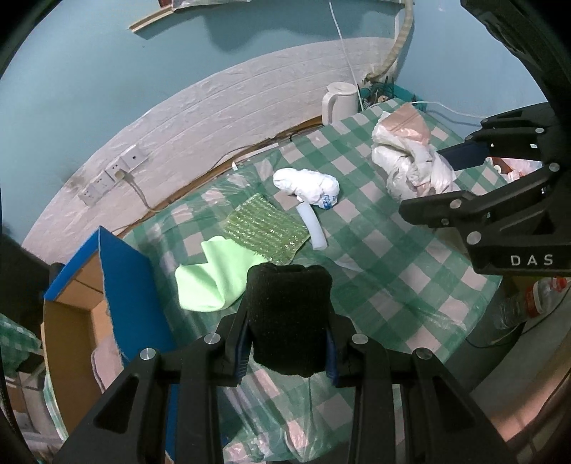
Input: please estimate depth for pixel (x=240, y=203)
In cm, please.
Output: approximately 32.6 centimetres
Input: From this vantage point, how far off is pixel (x=294, y=107) (cm)?
Output: approximately 83.0 centimetres
Input: How far back is pixel (x=265, y=103) relative to pixel (x=192, y=299), as seen by the camera (cm)?
Output: approximately 50.9 centimetres
Input: Depth reading at pixel (x=440, y=119) (cm)?
Output: approximately 76.7 centimetres
